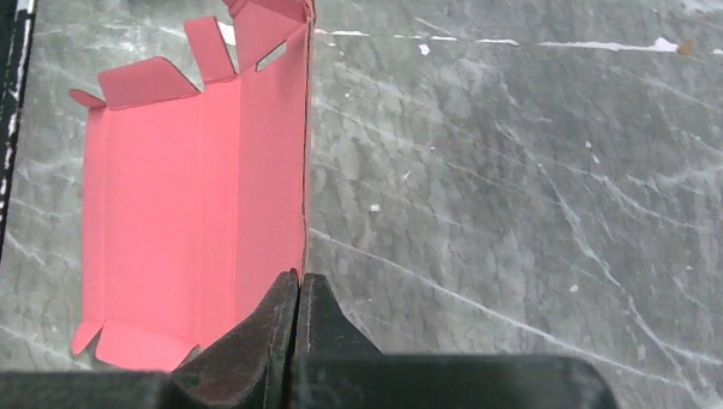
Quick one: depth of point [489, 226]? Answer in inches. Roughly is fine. 13
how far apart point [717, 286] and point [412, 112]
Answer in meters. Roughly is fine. 0.22
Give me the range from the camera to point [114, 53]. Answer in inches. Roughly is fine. 13
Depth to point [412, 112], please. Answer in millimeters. 339
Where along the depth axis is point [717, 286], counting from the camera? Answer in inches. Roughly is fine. 13
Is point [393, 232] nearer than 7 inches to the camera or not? no
